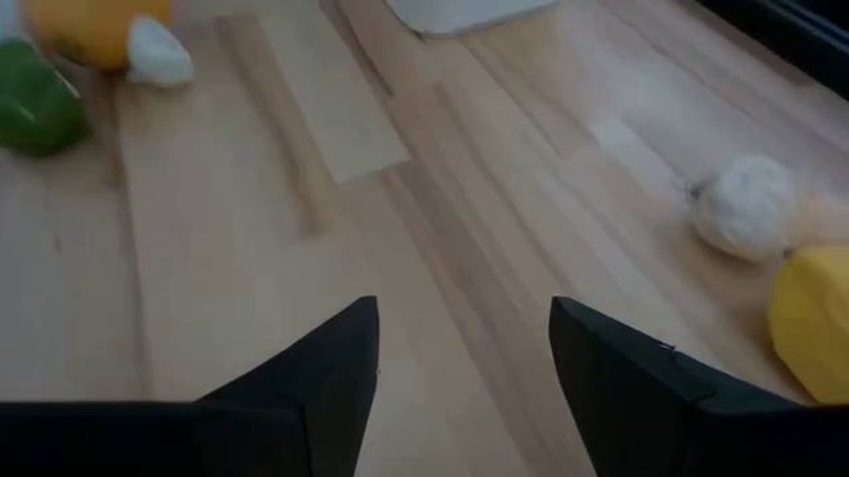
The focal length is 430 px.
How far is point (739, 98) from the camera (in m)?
0.253
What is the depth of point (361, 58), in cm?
26.8
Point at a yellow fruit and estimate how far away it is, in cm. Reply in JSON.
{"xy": [809, 309], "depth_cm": 14.5}
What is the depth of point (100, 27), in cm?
22.7
